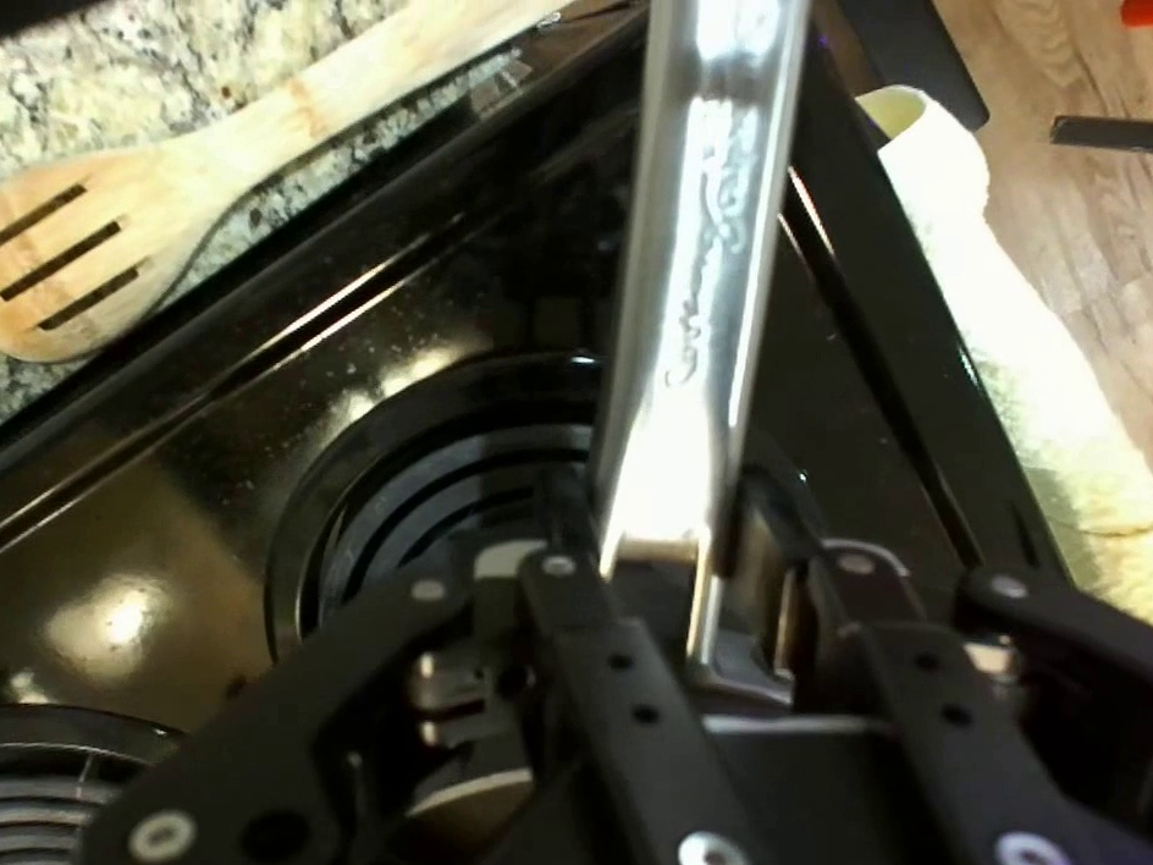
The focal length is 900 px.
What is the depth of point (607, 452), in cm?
15.5
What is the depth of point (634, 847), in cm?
7.1
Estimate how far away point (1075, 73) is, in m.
1.098
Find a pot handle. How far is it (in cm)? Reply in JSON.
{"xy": [707, 243], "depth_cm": 14.1}
